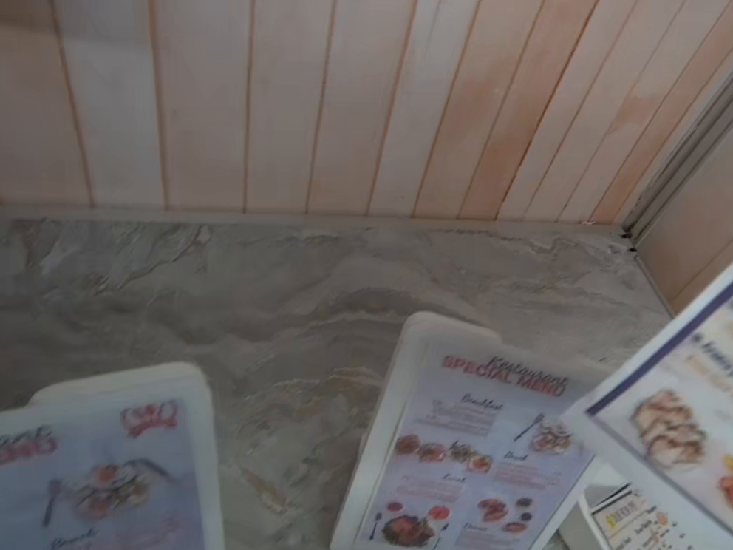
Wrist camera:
Which is at a greater distance from the camera, the surface at (366, 182) or the menu holder @ (465, 461)?
Looks like the surface at (366, 182).
please estimate depth for the surface at (721, 360)
Maybe 151 mm.
Check: the surface at (414, 238) nearer than 400 mm to camera? (Y/N)
N.
Estimate depth: the surface at (89, 471).
Close to 235 mm.
Is the surface at (452, 137) nearer the camera than the surface at (462, 23), or is it the reverse?
I'd say the surface at (462, 23).
how far away is the surface at (428, 15) from the camera in this shot
About 501 mm.
